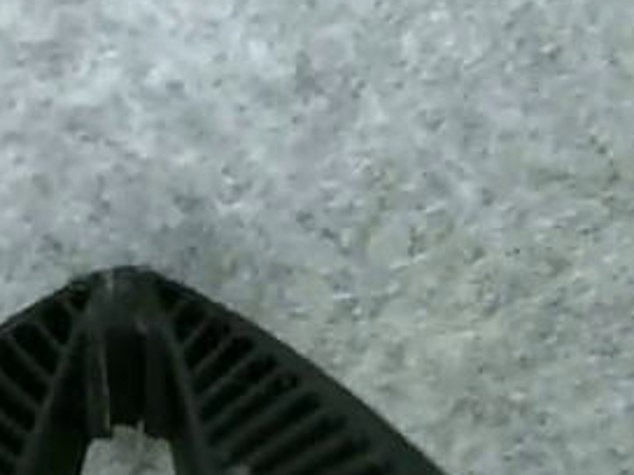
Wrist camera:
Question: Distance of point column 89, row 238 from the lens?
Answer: Around 16.5 centimetres.

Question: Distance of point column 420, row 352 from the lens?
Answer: Around 19.0 centimetres.

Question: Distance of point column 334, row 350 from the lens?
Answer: Around 18.5 centimetres.

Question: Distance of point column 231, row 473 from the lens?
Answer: Around 9.8 centimetres.

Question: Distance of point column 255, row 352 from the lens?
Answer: Around 11.4 centimetres.

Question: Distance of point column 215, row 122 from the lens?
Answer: Around 16.2 centimetres.

